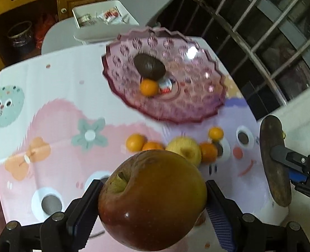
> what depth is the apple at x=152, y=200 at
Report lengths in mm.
Estimated at 72 mm.
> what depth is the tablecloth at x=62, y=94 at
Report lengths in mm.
Estimated at 330 mm.
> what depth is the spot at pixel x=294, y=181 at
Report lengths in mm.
Estimated at 155 mm.
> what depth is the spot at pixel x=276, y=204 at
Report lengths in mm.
Estimated at 352 mm.
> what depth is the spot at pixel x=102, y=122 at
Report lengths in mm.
Estimated at 328 mm.
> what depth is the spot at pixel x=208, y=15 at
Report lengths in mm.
Estimated at 612 mm.
